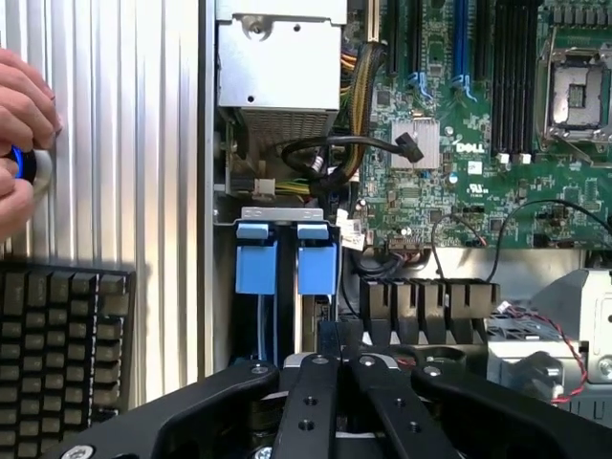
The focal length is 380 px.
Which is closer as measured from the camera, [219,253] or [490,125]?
[219,253]

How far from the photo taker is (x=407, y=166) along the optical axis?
0.34 m

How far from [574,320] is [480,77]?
222 mm

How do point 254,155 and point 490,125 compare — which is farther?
point 490,125

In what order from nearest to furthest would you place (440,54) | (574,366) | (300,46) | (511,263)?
(300,46) → (574,366) → (440,54) → (511,263)

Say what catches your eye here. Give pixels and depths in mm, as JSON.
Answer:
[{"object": "blue carriers", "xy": [256, 263], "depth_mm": 207}]

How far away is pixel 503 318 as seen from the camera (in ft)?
1.10

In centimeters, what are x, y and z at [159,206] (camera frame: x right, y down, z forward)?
(-14.0, -2.6, 36.0)

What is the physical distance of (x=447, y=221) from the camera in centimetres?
35.4

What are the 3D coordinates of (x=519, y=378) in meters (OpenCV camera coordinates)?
(0.144, 0.098, 0.251)

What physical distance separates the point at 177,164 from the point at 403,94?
0.726 feet

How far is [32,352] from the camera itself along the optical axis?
328mm

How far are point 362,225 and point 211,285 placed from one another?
7.52 inches

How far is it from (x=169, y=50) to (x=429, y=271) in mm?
328

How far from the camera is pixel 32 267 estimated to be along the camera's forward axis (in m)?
0.34

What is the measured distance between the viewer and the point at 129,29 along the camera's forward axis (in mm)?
350

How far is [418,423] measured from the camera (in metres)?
0.08

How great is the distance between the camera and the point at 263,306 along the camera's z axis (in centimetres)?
23.5
